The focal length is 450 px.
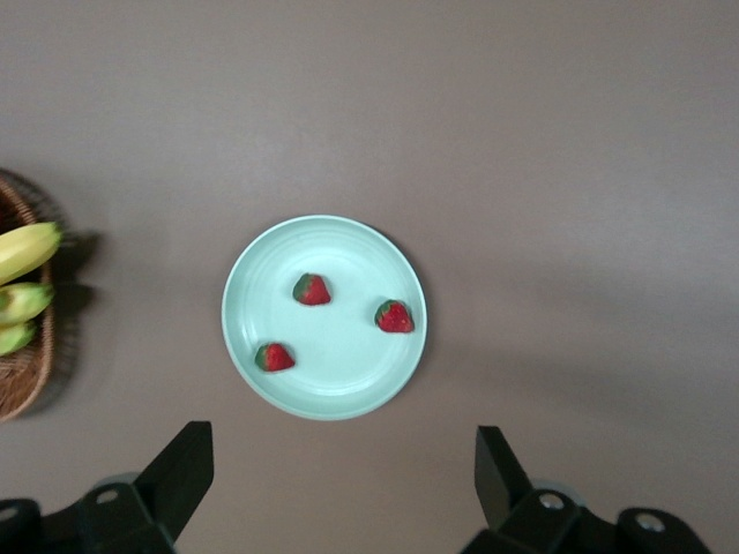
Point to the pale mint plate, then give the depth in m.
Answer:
(346, 242), 0.428 m

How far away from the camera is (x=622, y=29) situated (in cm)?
38.7

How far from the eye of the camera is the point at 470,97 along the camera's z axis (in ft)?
1.34

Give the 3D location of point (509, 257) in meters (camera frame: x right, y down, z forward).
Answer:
(0.129, -0.023, 0.422)

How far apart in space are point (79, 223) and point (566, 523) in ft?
1.71

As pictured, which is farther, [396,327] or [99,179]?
[99,179]

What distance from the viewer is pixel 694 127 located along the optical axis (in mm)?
391

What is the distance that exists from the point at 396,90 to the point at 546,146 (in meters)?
0.15

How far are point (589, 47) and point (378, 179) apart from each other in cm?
21.9

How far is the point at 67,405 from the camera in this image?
1.628 feet

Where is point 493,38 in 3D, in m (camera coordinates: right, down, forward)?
(0.108, -0.219, 0.399)

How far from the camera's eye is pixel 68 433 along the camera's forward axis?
501mm

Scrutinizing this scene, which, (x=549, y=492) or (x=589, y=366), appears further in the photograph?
(x=589, y=366)

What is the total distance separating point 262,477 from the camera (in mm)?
481

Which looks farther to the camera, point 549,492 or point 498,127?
point 498,127

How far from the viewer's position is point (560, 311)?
16.68 inches

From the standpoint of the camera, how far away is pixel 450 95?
1.343 ft

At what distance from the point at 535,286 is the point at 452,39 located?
240 millimetres
